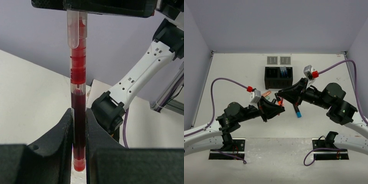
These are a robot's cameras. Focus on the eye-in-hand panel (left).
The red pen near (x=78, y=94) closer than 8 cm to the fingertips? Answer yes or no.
yes
